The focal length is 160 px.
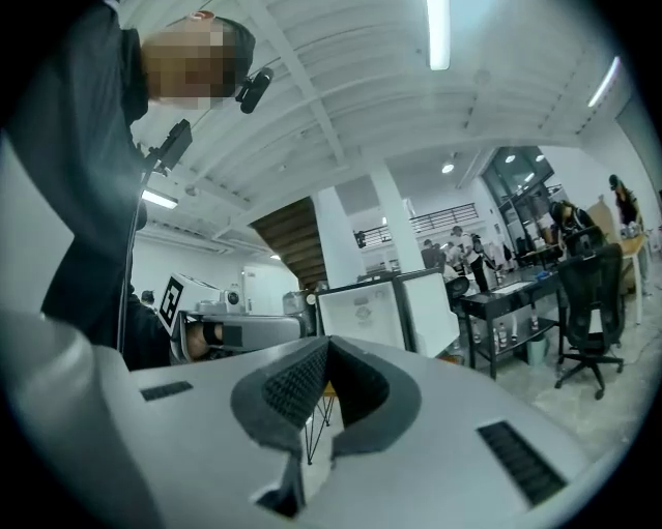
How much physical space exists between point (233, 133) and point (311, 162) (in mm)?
1037

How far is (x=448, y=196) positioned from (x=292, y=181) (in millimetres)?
7326

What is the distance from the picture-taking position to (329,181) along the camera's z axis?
202.9 centimetres

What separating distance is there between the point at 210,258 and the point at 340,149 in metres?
3.426

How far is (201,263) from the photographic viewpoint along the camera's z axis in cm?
281.7

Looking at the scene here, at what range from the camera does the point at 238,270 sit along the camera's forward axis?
3.759 m

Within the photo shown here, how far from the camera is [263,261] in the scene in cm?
471.3

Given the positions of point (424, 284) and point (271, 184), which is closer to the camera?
point (424, 284)

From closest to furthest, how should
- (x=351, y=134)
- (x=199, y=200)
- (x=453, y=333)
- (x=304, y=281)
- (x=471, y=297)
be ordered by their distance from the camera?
(x=453, y=333)
(x=471, y=297)
(x=351, y=134)
(x=199, y=200)
(x=304, y=281)

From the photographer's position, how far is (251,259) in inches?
168.32

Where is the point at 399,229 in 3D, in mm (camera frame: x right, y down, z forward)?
(711, -365, 1536)

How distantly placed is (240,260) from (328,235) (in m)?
3.026

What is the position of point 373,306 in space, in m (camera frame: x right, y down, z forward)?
(0.266, 0.267, 0.949)

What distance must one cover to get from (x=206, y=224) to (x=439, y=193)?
28.243 feet

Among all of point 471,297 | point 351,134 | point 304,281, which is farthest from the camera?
point 304,281

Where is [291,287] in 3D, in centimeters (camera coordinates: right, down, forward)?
(-144.5, 84.0, 563.7)

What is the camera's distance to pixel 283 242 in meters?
3.129

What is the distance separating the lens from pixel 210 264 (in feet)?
9.940

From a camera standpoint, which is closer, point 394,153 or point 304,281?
point 394,153

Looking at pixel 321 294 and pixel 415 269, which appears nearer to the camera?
pixel 321 294

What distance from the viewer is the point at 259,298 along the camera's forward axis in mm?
4160

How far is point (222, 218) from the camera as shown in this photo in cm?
256.8

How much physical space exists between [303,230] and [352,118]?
204.9cm
